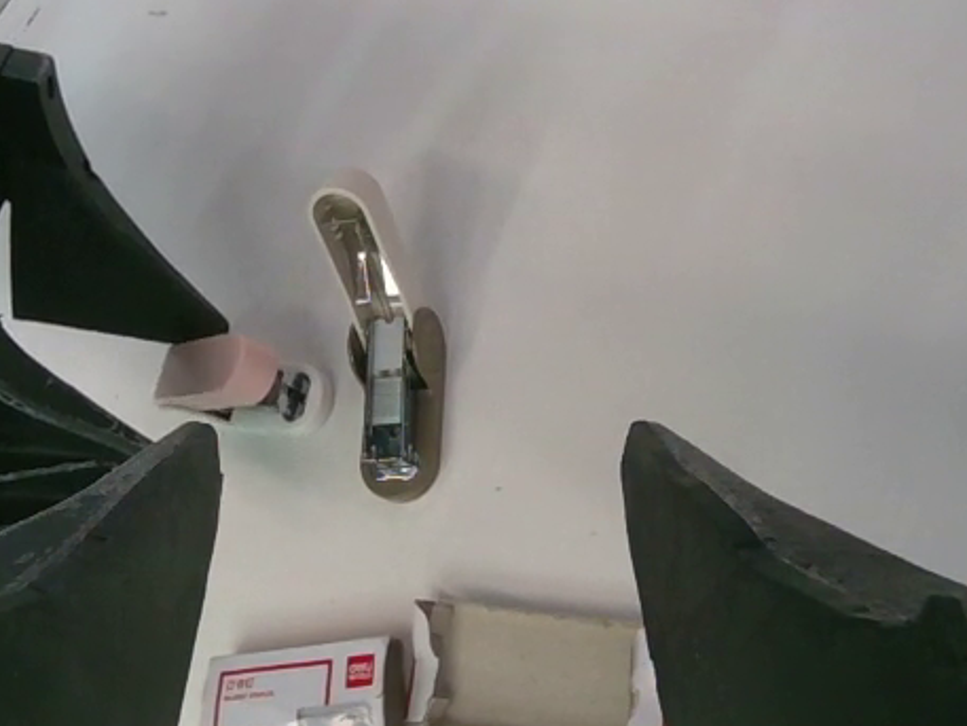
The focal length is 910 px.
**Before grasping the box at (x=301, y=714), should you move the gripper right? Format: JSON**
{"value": false}

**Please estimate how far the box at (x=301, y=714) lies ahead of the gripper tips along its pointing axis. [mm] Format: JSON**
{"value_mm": 5}

